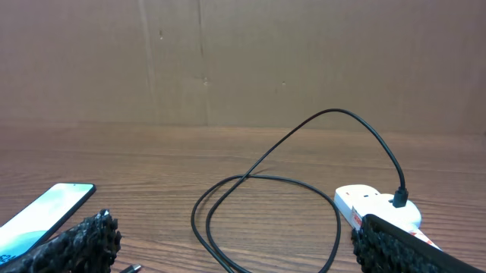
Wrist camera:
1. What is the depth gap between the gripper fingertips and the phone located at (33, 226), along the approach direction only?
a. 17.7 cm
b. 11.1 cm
a
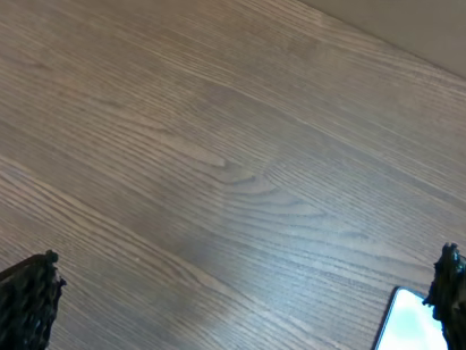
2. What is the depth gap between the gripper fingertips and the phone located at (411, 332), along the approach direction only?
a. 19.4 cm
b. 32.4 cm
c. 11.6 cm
a
